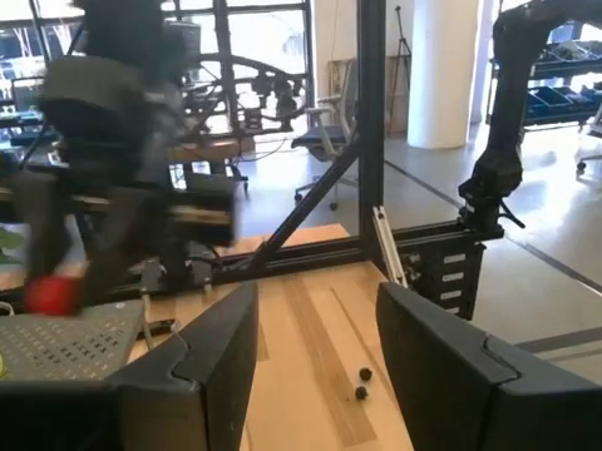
Query: Distance between the surface at <280, 272> and the berry located at <50, 295> please
Give it in inches. Leave out the unit.
Result: 21.6
Query: does the surface at <312, 348> sit closer to the lens than the berry located at <50, 295> does
(Y/N)
Result: N
Query: What's the distance to the surface at <92, 292> from the camera position? Give it in inches. Leave out the unit.
Result: 8.8
Query: Which is more close to camera, the surface at <320, 391> or the surface at <572, 302>?
Result: surface at <320, 391>
Query: Which is more close to camera, the surface at <75, 301> or the surface at <483, 285>?
Result: surface at <75, 301>
